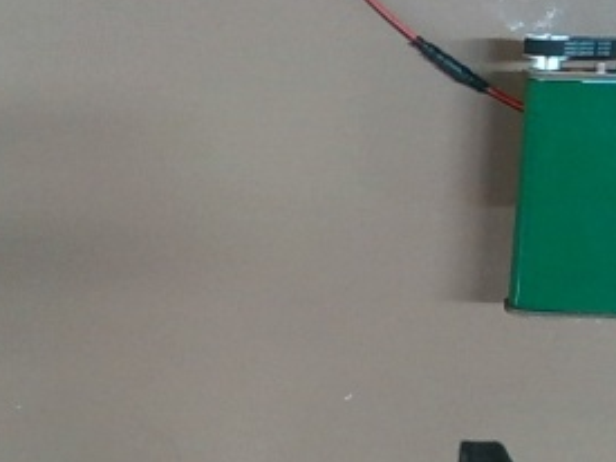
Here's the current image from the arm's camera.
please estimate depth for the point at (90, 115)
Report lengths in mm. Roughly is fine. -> 599 millimetres
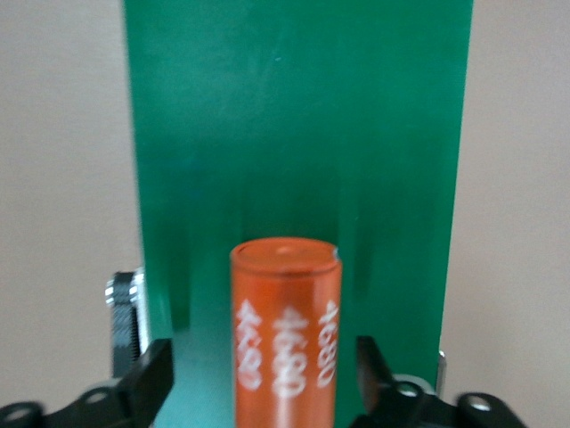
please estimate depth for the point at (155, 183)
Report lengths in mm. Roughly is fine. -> 151 millimetres
